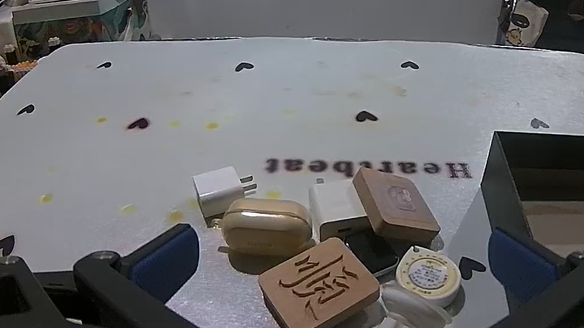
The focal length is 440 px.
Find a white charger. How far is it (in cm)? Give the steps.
Position in the image: (218, 188)
Endpoints: (198, 202), (245, 189)
Span in the image = √((245 − 198)² + (202 − 189)²) = 49 px
Real span ≈ 4.3 cm
Distance from the camera = focal length × real span / span in the image = 440 × 4.3 / 49 = 38.6 cm
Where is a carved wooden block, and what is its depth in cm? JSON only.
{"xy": [319, 283], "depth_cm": 30.2}
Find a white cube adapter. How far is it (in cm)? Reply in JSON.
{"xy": [336, 207], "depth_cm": 36.1}
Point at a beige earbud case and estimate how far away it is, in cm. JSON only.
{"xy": [266, 225], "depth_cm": 32.7}
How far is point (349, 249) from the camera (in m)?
0.326
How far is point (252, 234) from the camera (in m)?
0.328
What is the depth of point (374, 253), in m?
0.339
